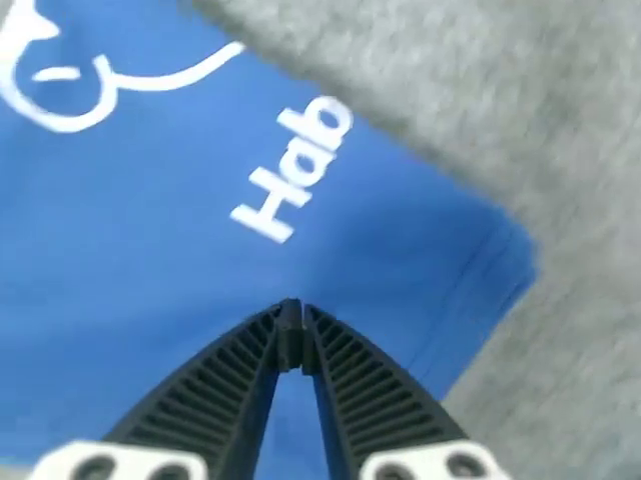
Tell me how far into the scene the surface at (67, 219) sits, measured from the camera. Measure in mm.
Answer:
Approximately 148 millimeters
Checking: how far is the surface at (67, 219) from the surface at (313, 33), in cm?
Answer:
Approximately 10.3 centimeters
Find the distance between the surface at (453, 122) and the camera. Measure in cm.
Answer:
Approximately 16.6 centimeters
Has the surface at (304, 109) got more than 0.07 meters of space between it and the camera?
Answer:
Yes
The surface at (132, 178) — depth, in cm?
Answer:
Approximately 14.9 centimeters
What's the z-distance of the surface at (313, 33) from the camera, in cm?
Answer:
Approximately 15.7 centimeters
